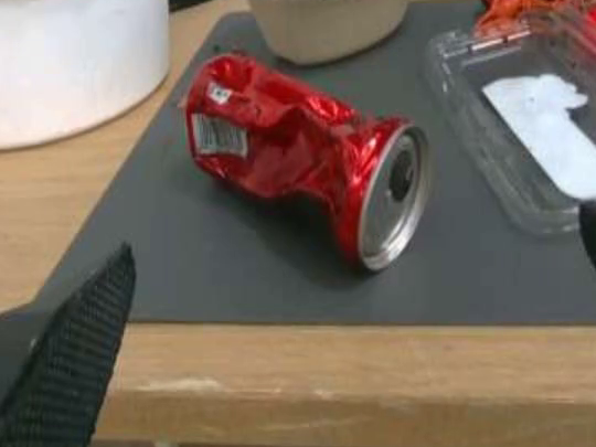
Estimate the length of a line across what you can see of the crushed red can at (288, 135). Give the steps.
Real size ≈ 13.2 cm
Edge pixels: (195, 78), (421, 218)
Size in pixels = sqrt((421 - 195)^2 + (218 - 78)^2) = 266 px
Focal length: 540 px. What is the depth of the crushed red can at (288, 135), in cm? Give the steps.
Depth = focal length * real size / size in pixels = 540 * 13.2 / 266 = 26.8 cm
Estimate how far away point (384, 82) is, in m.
0.402
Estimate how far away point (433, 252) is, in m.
0.249
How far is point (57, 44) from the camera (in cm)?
35.1
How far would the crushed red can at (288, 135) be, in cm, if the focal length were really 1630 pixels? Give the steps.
Depth = focal length * real size / size in pixels = 1630 * 13.2 / 266 = 80.9 cm
